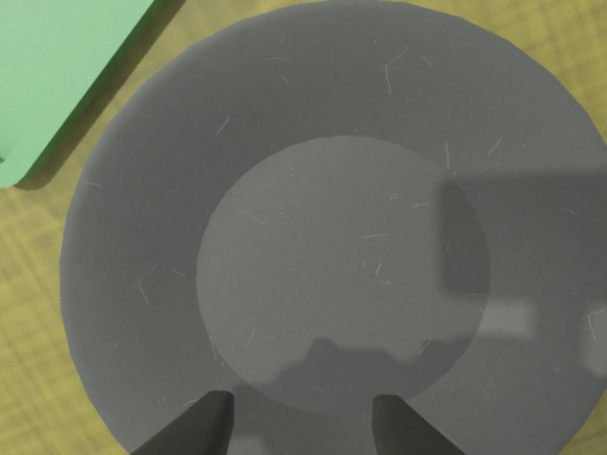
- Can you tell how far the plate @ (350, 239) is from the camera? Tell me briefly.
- Roughly 17.7 cm.
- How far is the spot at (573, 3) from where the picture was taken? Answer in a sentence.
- Its depth is about 16.5 cm.
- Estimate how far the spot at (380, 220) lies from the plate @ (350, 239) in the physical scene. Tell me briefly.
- Estimated: 1.1 cm.
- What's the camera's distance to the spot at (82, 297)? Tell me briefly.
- 16.4 cm.
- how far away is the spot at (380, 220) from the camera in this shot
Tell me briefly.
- Close to 17.5 cm.
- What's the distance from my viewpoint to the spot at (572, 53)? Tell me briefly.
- 16.9 cm.
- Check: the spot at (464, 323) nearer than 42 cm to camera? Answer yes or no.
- yes
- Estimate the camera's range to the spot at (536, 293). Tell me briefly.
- 17.5 cm, roughly.
